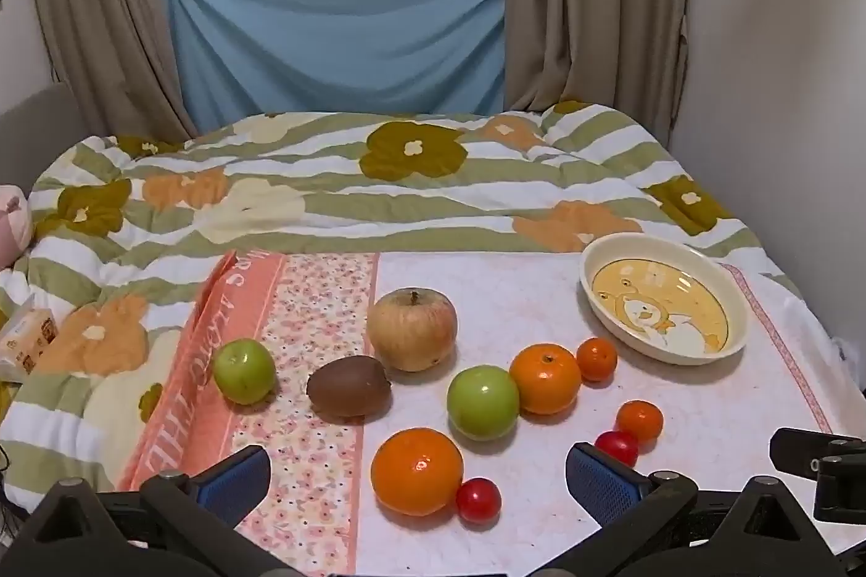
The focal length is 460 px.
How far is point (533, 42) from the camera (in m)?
1.144
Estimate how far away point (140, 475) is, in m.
0.262
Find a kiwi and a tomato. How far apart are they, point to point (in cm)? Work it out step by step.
Kiwi: at (344, 388), depth ≈ 34.7 cm
Tomato: at (639, 418), depth ≈ 32.1 cm
Offset across the image ≈ 22.7 cm
Depth offset = 34.7 - 32.1 = 2.6 cm
Distance = sqrt(offset across the image^2 + depth offset^2) = sqrt(22.7^2 + 2.6^2) = 22.8 cm
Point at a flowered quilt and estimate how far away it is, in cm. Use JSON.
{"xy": [135, 220], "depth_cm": 90.4}
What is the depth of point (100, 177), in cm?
99.6
